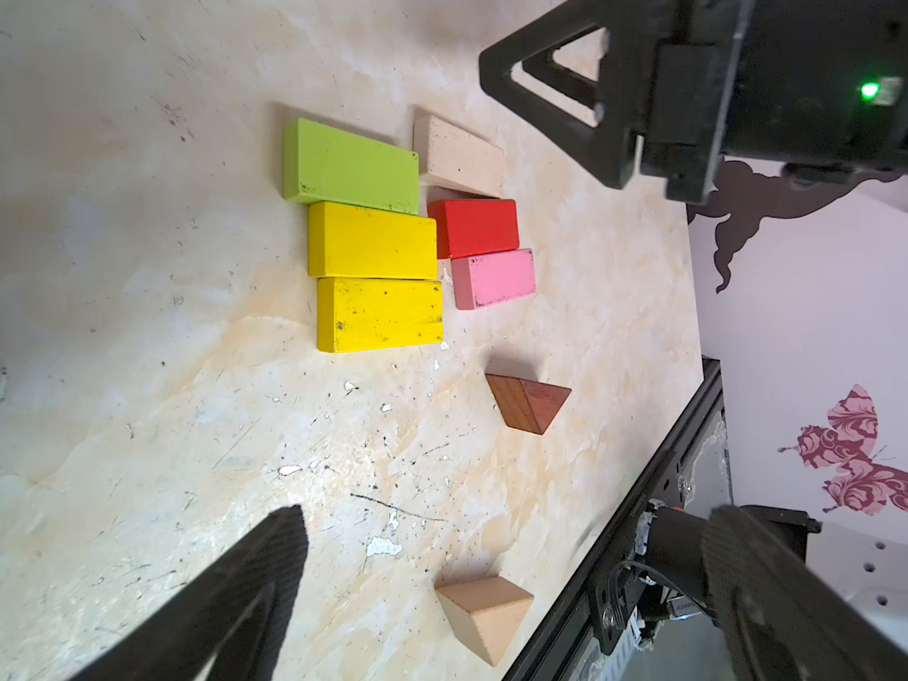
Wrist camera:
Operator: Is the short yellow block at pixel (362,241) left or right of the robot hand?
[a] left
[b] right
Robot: a
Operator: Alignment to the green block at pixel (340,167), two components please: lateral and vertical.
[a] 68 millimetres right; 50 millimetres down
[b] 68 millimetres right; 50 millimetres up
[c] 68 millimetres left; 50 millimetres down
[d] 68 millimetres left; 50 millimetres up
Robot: d
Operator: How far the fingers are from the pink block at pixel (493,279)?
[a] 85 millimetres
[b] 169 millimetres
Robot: b
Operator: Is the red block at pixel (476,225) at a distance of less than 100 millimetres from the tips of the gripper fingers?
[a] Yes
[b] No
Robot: b
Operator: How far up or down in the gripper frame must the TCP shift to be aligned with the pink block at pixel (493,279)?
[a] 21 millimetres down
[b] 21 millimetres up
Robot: a
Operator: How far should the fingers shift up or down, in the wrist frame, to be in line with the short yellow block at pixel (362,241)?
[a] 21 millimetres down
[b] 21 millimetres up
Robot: b
